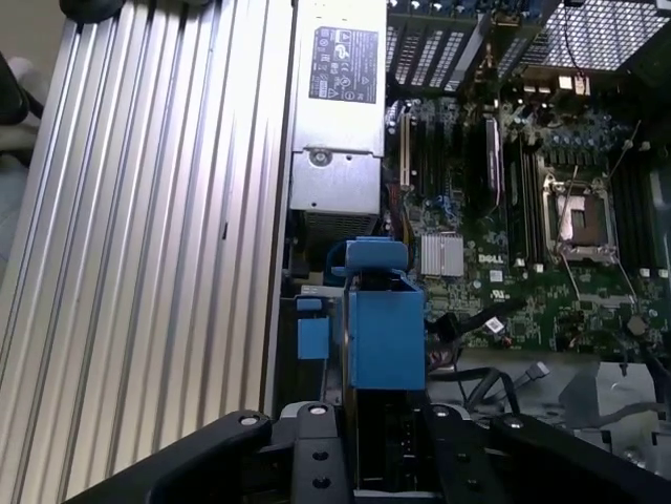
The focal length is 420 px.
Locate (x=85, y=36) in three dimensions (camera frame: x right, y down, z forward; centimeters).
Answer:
(-30.6, -26.8, 49.8)

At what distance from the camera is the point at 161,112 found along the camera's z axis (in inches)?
18.78

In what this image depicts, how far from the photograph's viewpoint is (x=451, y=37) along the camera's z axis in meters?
0.391

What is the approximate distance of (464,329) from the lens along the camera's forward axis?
0.238 metres

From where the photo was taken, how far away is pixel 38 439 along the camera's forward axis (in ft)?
1.296

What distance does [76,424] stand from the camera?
1.324ft

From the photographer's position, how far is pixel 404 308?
0.391 feet

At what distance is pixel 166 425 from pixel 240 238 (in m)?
0.202

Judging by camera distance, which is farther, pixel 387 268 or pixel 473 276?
pixel 473 276

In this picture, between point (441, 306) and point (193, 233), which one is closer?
point (441, 306)

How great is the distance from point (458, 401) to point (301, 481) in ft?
1.203

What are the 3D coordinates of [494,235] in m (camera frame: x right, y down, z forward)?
(0.168, -0.023, 0.440)

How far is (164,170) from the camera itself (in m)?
0.463

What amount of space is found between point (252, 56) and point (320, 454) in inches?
20.17

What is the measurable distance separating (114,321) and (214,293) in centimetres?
10.6

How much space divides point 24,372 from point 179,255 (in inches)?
7.40

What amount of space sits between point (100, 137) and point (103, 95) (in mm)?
55

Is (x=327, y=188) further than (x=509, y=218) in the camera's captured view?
No

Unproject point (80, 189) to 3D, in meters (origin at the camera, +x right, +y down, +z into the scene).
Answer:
(-0.285, -0.075, 0.456)

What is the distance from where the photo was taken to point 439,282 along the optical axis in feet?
1.397

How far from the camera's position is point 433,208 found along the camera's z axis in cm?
44.2

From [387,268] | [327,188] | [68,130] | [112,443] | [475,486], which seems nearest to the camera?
[475,486]

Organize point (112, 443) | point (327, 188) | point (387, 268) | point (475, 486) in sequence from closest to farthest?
point (475, 486)
point (387, 268)
point (327, 188)
point (112, 443)
